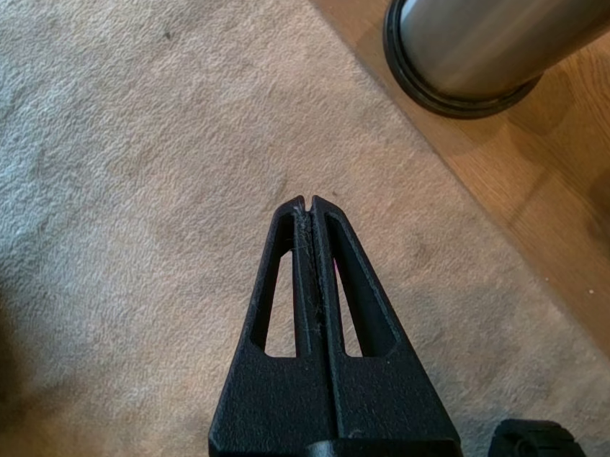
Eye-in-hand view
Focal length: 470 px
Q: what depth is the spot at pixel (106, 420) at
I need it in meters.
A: 0.610 meters
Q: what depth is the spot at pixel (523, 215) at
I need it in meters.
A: 0.680 meters
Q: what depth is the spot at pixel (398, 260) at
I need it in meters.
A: 0.659 meters
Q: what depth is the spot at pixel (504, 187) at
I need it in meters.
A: 0.680 meters
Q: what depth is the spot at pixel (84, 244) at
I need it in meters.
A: 0.618 meters
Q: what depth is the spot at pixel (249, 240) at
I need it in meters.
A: 0.641 meters
